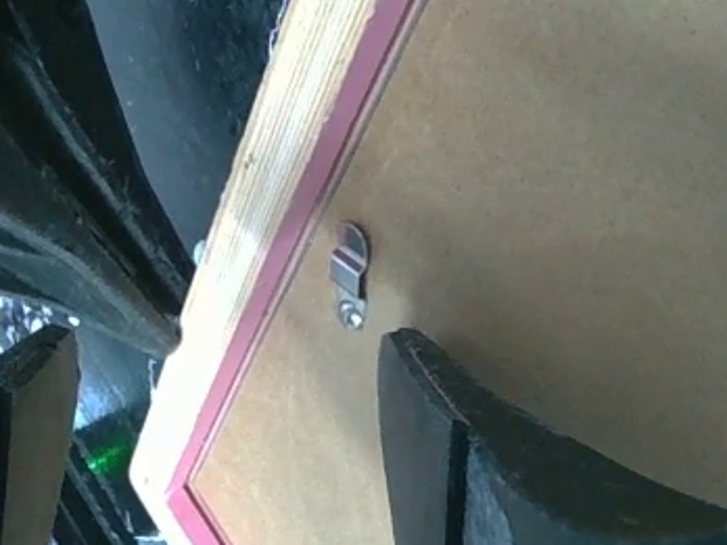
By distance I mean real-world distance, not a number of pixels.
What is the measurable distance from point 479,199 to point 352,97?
0.085 ft

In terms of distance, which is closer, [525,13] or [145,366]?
[525,13]

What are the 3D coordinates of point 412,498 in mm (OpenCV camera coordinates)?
(6, 28, 115)

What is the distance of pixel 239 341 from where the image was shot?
0.625 ft

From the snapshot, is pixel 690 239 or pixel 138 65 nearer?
pixel 690 239

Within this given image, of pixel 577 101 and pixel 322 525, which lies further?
pixel 322 525

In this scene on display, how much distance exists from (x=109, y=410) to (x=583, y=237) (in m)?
0.230

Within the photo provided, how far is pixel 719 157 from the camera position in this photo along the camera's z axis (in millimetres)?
109

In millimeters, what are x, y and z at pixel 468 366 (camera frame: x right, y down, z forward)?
(17, 15, 151)

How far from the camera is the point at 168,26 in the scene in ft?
0.654

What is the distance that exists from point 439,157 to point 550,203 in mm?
20

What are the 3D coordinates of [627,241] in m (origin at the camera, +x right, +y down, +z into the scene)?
(0.034, -0.004, 0.121)

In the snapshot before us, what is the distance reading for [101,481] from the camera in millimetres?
357

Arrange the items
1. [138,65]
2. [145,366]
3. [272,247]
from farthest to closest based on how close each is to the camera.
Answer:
[145,366] → [138,65] → [272,247]

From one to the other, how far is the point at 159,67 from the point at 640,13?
12.9 centimetres

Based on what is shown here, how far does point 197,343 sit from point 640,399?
0.102 metres

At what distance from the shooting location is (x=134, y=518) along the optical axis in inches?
13.27

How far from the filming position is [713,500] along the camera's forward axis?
12.7 cm

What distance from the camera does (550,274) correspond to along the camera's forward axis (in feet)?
0.433

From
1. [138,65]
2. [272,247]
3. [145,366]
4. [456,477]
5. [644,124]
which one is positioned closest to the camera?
[456,477]

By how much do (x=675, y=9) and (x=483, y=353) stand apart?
0.203 ft

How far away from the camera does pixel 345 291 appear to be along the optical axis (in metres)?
0.168

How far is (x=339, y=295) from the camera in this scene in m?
0.170
